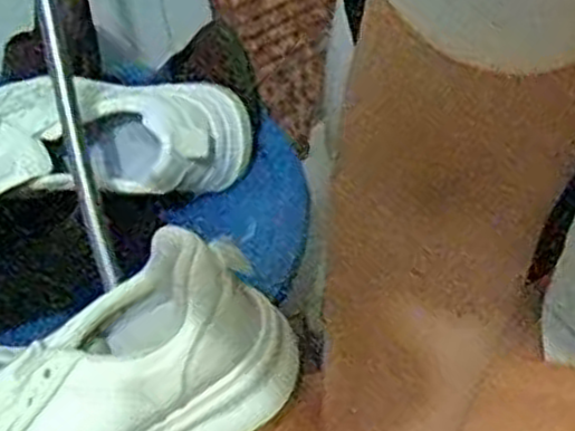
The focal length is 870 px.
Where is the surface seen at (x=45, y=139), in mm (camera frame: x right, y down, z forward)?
(-176, -55, 651)

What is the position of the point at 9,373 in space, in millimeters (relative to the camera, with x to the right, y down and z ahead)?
(-145, 83, 456)

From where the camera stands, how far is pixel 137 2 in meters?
0.980

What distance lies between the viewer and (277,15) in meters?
0.876

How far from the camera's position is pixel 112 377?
1.324 ft

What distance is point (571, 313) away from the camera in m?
0.463

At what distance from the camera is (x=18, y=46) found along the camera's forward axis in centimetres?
76.8

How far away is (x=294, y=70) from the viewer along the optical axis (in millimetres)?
900

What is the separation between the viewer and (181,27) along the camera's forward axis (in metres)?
1.047

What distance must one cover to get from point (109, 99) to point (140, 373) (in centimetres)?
31.4

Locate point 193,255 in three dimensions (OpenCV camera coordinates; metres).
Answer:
(-0.044, 0.019, 0.410)

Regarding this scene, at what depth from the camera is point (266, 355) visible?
434 millimetres

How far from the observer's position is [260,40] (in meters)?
0.875

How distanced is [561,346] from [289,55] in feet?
1.669
